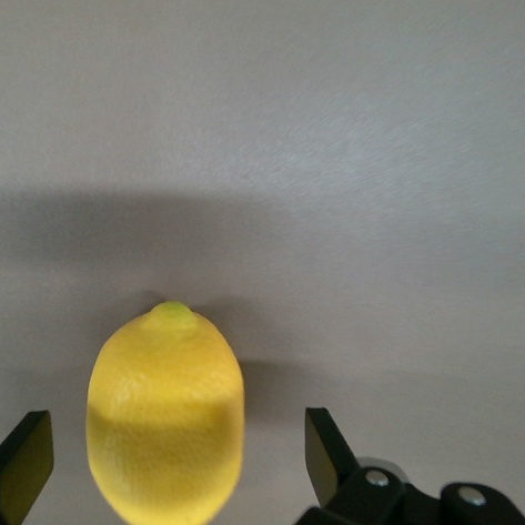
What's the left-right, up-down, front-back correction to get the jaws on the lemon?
0.003 m to the left, then 0.022 m up, then 0.023 m back
